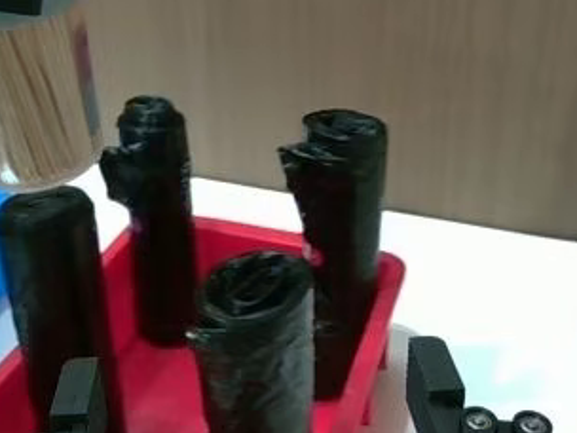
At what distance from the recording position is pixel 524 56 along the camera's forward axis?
53.3cm

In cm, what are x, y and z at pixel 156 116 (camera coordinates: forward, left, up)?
(41.3, 7.4, 5.6)

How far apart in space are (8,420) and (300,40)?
1.154ft

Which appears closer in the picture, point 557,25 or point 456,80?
point 557,25

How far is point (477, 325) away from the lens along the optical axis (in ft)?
1.692

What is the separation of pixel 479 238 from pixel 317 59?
19.0 centimetres

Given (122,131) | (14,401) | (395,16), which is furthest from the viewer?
(395,16)

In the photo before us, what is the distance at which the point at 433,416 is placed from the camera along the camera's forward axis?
0.149m

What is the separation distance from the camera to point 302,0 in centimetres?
56.4

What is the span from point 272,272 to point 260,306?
18 millimetres

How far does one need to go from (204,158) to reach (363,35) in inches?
7.68

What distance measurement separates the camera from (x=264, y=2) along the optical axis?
575 mm

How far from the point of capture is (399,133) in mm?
599

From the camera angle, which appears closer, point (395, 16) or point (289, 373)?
point (289, 373)

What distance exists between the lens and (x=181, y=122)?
421 millimetres

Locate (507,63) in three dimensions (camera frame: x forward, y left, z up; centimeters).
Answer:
(54.0, -15.7, 11.1)

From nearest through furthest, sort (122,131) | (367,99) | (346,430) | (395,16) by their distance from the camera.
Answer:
(346,430), (122,131), (395,16), (367,99)

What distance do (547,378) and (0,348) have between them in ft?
1.135

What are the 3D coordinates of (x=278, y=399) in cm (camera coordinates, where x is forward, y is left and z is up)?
(28.3, 0.4, -6.7)

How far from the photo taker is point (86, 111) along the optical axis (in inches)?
9.74

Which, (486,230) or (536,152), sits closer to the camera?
(536,152)

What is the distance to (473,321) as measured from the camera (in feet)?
1.704

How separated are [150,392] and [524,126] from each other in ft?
1.072
